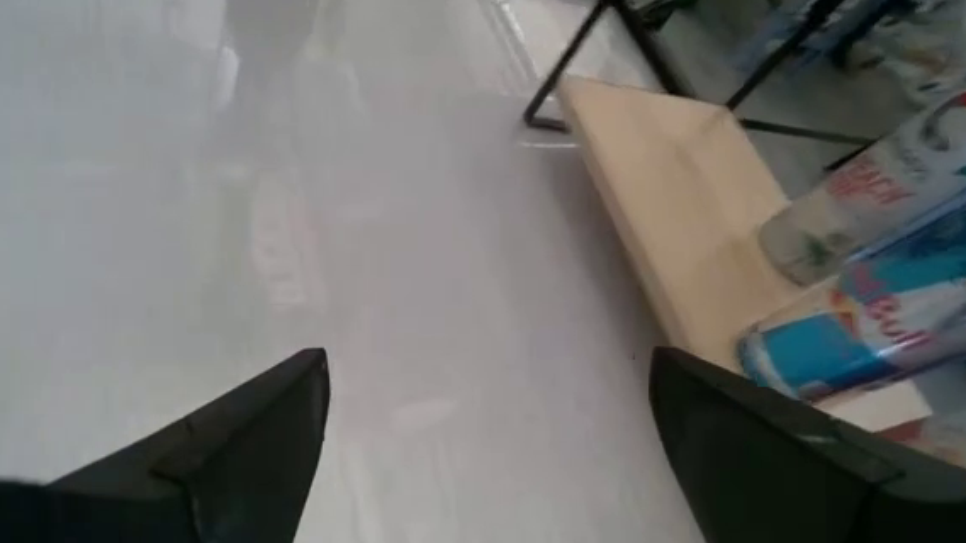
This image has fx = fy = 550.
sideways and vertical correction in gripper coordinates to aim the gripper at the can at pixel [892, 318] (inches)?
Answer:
8.0 inches right, 2.0 inches down.
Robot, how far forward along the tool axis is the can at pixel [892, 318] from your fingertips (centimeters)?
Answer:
About 14.1 centimeters.
